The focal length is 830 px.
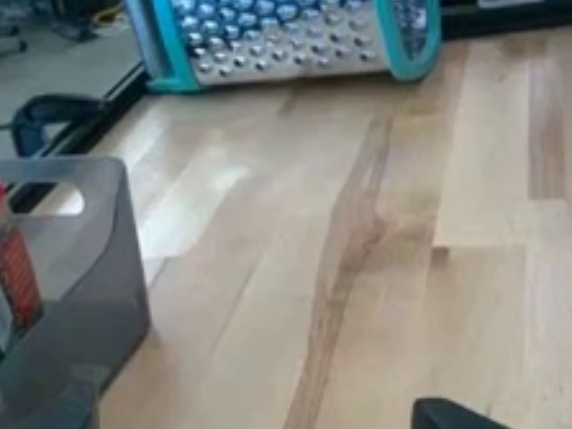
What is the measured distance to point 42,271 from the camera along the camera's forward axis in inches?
16.44

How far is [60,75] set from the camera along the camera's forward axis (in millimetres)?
3898

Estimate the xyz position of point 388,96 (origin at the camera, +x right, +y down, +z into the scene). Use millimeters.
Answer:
(71, -83, 618)

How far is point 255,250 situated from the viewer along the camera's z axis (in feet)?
1.501

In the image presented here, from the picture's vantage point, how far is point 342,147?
1.824ft

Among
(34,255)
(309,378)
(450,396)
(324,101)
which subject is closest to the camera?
(450,396)

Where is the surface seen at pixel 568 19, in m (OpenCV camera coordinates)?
(0.213, -0.148, 0.682)

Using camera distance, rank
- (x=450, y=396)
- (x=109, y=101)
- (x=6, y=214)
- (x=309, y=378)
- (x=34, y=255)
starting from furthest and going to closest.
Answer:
(x=109, y=101)
(x=34, y=255)
(x=6, y=214)
(x=309, y=378)
(x=450, y=396)

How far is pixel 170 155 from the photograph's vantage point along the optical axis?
596 millimetres

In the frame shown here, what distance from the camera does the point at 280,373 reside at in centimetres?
35.7

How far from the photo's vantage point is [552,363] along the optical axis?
33.7 centimetres

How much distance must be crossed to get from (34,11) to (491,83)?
4460mm

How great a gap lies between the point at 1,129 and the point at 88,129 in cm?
295.4

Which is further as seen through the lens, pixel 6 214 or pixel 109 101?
pixel 109 101

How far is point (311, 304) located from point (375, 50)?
0.269 m

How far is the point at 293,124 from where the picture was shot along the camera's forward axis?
60.7cm

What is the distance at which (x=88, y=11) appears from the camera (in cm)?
456.7

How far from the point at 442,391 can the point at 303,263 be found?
125 mm

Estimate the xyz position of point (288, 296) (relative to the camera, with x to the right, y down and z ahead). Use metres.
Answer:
(0.000, 0.041, 0.410)

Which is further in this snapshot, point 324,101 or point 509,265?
point 324,101

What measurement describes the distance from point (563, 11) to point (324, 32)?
19.4 centimetres

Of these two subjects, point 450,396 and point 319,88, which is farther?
point 319,88

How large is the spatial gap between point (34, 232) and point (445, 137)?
0.858 feet
